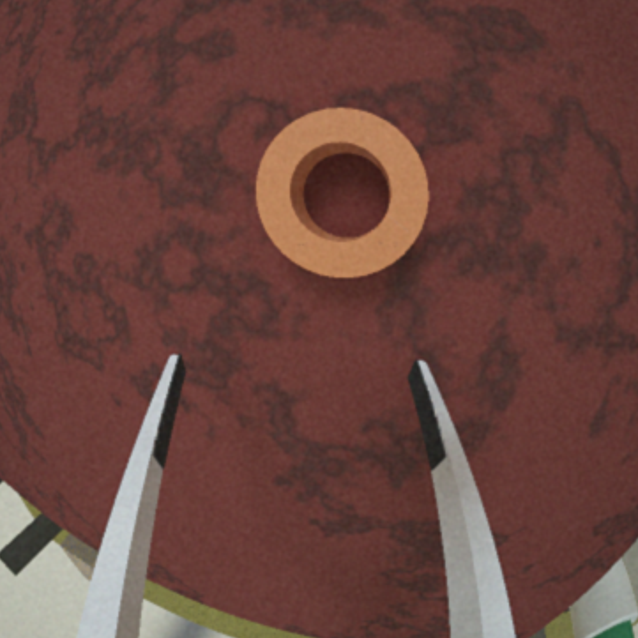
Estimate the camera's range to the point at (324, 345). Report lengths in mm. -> about 135 millimeters
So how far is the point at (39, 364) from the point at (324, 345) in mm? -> about 223 millimeters
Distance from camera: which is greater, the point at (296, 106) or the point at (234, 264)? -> the point at (234, 264)
